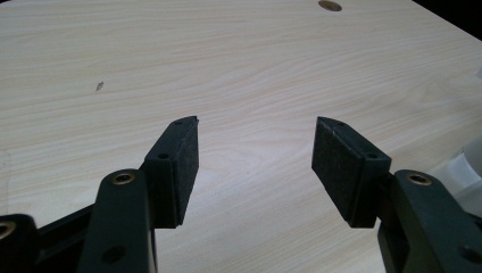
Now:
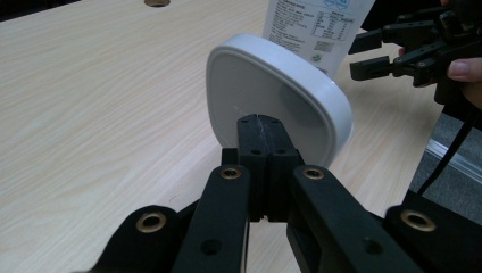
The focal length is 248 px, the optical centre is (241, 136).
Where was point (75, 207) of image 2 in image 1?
[260, 157]
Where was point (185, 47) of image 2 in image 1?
[358, 52]
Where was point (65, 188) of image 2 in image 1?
[252, 137]
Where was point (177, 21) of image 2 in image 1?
[350, 27]
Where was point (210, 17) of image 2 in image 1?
[381, 32]
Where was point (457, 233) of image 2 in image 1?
on the gripper
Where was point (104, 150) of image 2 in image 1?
[285, 118]
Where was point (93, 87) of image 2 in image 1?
[276, 61]
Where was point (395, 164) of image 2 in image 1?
out of view
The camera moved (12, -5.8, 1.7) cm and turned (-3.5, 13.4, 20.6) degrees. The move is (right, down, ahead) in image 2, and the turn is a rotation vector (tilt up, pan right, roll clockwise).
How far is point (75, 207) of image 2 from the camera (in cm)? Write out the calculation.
Same point in image 1: (260, 157)
Lens distortion: small
Without the rotation = (260, 157) rotated by (3.5, -13.4, -20.6) degrees = (206, 144)
Shift in x = 206 - 75 = 131 px
Pixels from centre = 206 - 241 = -35 px
Depth = (focal length * move right - pixels from centre * move ahead) / shift = (248 * 12 - (-35) * 1.7) / 131 = (2976 - (-59.5)) / 131 = 3035.5 / 131 = 23.2 cm
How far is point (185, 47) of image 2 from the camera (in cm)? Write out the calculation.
Same point in image 1: (358, 52)
Lens distortion: small
Without the rotation = (358, 52) rotated by (3.5, -13.4, -20.6) degrees = (259, 16)
Shift in x = 259 - 185 = 74 px
Pixels from centre = 259 - 241 = 18 px
Depth = (focal length * move right - pixels from centre * move ahead) / shift = (248 * 12 - 18 * 1.7) / 74 = (2976 - 30.6) / 74 = 2945.4 / 74 = 39.8 cm
